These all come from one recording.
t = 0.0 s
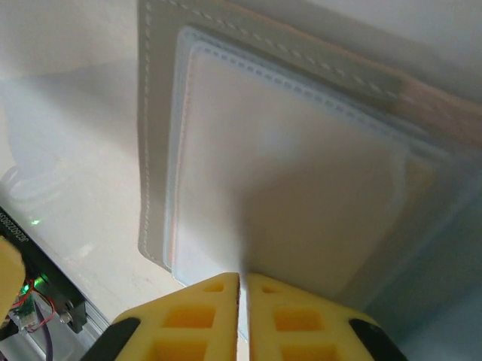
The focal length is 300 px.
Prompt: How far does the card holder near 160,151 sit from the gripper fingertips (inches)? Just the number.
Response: 2.1

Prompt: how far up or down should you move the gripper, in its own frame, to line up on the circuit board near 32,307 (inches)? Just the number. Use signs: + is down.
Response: 7.3

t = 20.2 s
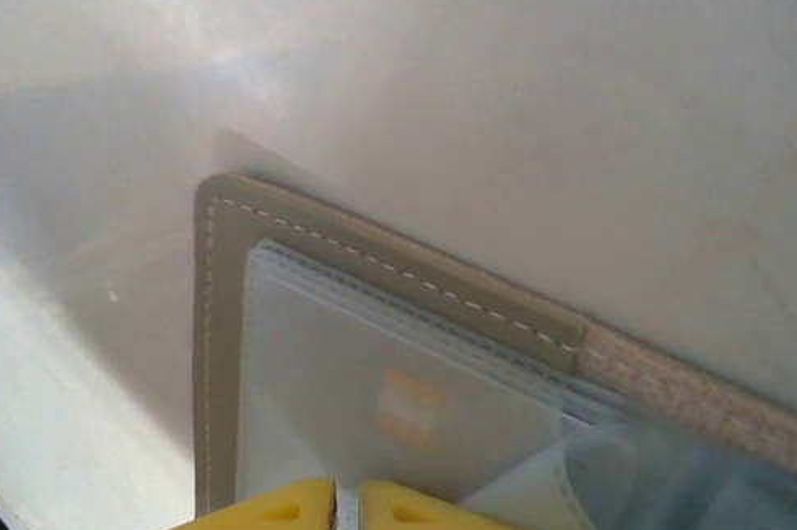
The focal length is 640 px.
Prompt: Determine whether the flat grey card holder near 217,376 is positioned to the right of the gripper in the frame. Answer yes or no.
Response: no

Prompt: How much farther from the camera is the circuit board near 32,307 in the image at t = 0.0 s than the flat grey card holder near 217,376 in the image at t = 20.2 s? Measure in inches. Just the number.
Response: 7.4

